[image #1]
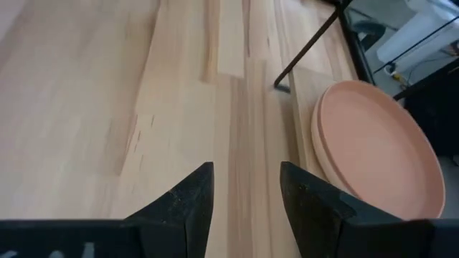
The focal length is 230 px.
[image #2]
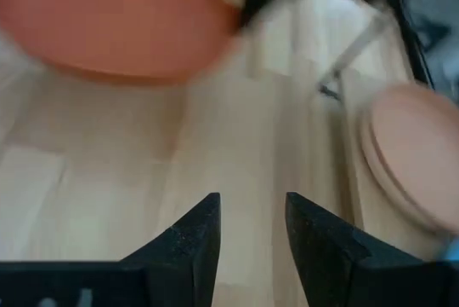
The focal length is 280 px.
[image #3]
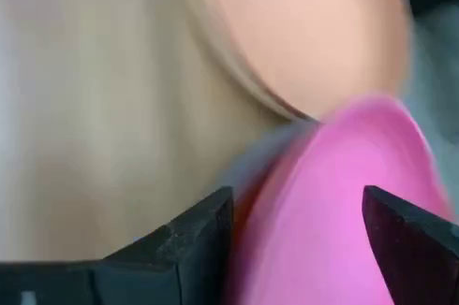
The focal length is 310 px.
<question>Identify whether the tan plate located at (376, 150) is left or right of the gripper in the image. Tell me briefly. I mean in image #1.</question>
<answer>Pretty sure it's right.</answer>
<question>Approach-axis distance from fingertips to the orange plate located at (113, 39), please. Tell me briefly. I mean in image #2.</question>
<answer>Approximately 13.9cm.</answer>
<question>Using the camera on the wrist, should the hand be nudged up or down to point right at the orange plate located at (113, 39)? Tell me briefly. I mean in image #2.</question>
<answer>Up, in its own frame.</answer>
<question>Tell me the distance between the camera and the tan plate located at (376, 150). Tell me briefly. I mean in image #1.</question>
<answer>Roughly 30.6cm.</answer>
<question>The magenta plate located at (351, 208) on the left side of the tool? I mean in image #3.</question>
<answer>no</answer>
